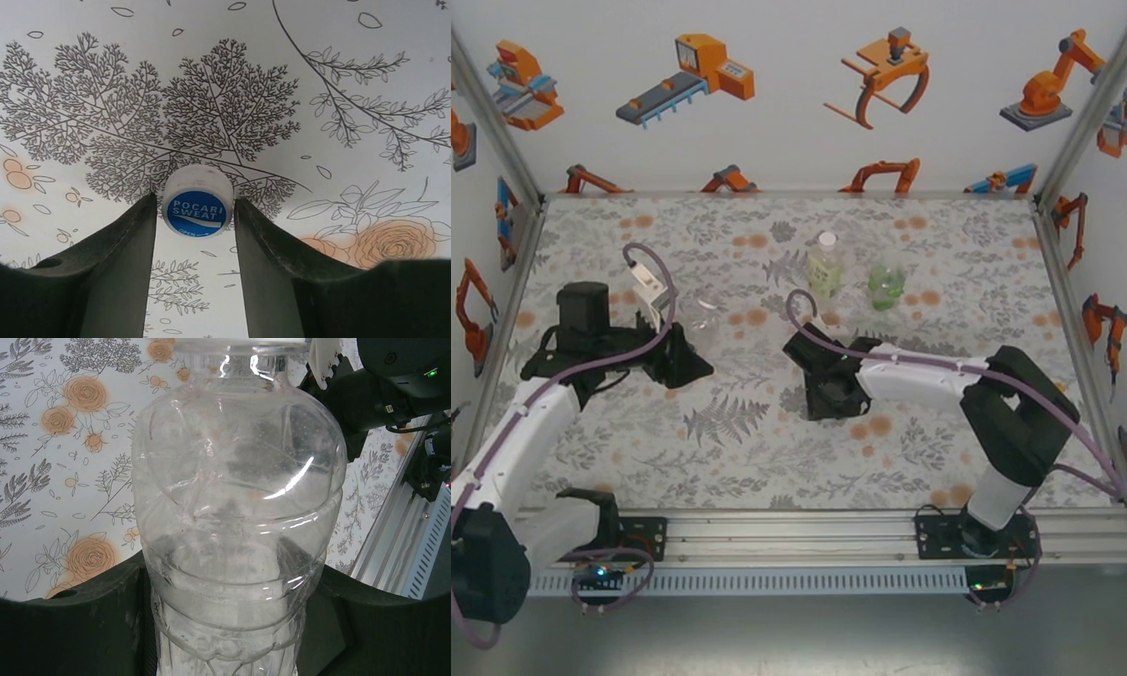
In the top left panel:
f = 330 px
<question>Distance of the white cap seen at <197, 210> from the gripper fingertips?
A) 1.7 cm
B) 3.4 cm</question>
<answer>A</answer>
